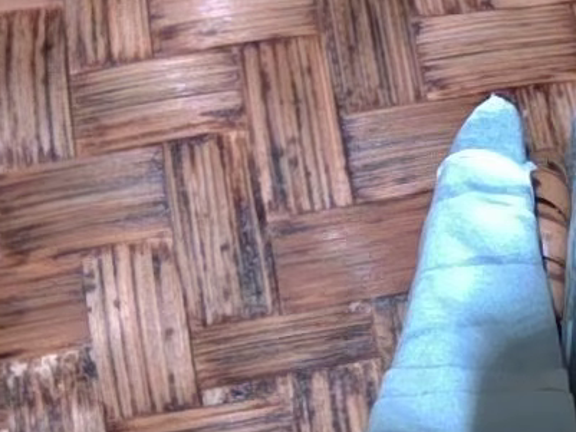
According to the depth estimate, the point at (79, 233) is 147 millimetres from the camera.
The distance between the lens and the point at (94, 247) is 146 millimetres.
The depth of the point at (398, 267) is 144 millimetres.
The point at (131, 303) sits 143 millimetres from the camera.
